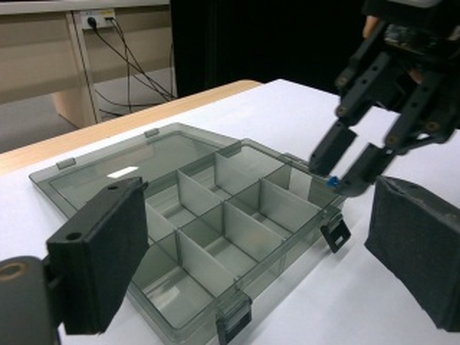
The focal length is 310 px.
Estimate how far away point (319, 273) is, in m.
0.25
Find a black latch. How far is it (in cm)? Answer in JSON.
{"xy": [233, 319], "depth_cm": 19.1}
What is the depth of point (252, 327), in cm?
21.5
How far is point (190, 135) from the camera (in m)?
0.44
